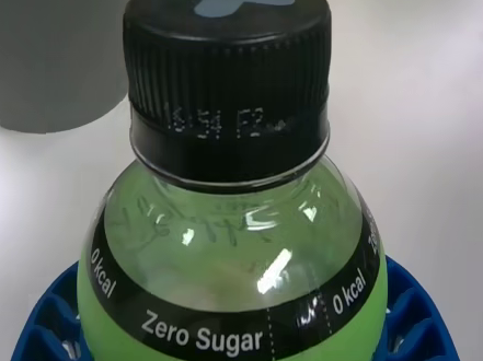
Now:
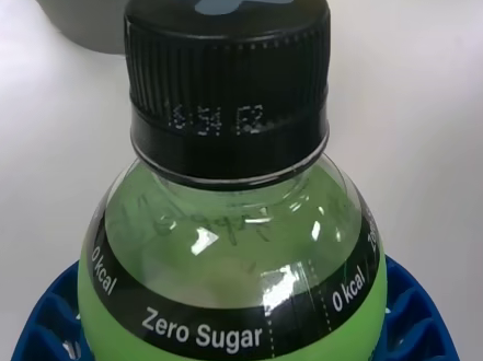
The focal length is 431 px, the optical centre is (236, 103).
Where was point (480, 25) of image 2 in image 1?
[444, 49]
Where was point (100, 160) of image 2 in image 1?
[33, 258]
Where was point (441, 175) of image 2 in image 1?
[449, 211]
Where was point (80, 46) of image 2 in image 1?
[7, 129]
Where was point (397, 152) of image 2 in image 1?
[391, 193]
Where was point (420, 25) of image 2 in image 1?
[382, 57]
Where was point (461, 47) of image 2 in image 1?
[431, 72]
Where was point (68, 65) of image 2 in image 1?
out of view
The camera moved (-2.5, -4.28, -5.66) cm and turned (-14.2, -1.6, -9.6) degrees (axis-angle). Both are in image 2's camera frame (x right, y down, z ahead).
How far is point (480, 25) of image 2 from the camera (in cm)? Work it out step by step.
Same point in image 1: (444, 49)
Lens distortion: small
Without the rotation = (444, 49) rotated by (14.2, 1.6, 9.6) degrees = (487, -26)
Shift in y = -26 - 25 = -51 px
Pixels from centre = -26 - 103 = -129 px
Depth = (focal length × move down - pixels from centre × move ahead) / shift = (431 × (-4.28) - (-129) × (-5.66)) / (-51) = (-1844.68 - 730.14) / (-51) = -2574.82 / (-51) = 50.5 cm
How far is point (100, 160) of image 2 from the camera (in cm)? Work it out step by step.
Same point in image 1: (33, 258)
Lens distortion: small
Without the rotation = (33, 258) rotated by (14.2, 1.6, 9.6) degrees = (43, 112)
Shift in x = 43 - 100 = -57 px
Pixels from centre = 43 - 236 = -193 px
Depth = (focal length × move right - pixels from centre × move ahead) / shift = (431 × (-2.5) - (-193) × (-5.66)) / (-57) = (-1077.5 - 1092.38) / (-57) = -2169.88 / (-57) = 38.1 cm
